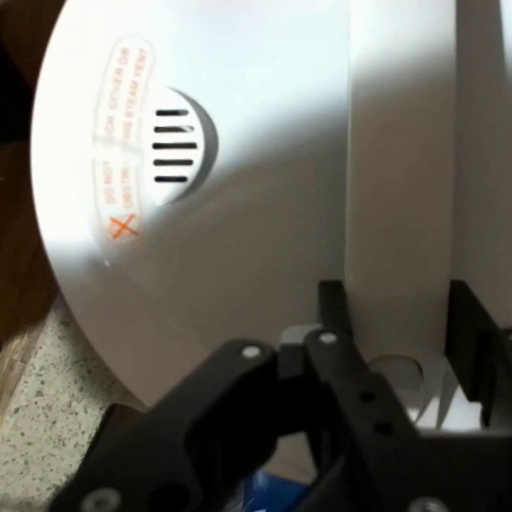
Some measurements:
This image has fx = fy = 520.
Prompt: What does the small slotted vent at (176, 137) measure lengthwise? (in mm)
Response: around 37 millimeters

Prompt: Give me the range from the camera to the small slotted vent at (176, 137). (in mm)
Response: around 184 millimeters

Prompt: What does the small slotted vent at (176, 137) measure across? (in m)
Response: around 0.019 meters

